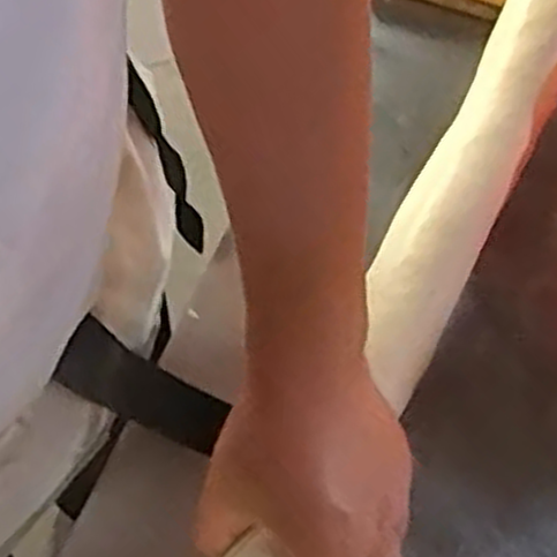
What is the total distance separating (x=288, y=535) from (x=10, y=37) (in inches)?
10.40

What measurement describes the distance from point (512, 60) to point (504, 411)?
8.95 inches

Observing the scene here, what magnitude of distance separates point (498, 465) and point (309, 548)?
5.98 inches

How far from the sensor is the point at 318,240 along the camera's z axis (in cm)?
39.1

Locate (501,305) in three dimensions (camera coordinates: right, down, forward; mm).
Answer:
(140, 16, 551)

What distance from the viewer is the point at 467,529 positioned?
509 mm

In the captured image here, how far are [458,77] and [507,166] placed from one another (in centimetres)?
9.9

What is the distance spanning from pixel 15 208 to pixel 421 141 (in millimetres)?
403

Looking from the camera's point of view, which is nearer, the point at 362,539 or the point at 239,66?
the point at 239,66

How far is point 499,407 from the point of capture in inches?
20.98

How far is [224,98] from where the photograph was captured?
0.386 metres

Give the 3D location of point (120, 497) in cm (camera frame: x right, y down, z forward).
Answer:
(-8.6, 12.2, 52.7)

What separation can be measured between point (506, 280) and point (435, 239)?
5.8 centimetres

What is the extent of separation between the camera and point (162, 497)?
0.528 meters

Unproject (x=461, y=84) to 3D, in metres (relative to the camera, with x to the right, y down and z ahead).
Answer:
(0.131, -0.138, 0.622)

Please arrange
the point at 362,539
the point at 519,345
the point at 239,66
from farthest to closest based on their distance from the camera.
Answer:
the point at 519,345
the point at 362,539
the point at 239,66

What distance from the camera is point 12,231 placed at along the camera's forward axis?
282 mm

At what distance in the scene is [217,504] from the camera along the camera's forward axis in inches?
17.64

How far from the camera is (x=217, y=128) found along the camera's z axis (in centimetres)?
39.4

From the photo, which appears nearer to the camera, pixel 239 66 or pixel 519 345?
pixel 239 66

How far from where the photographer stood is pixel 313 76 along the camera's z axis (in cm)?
37.1

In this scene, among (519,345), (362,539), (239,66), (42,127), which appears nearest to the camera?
(42,127)
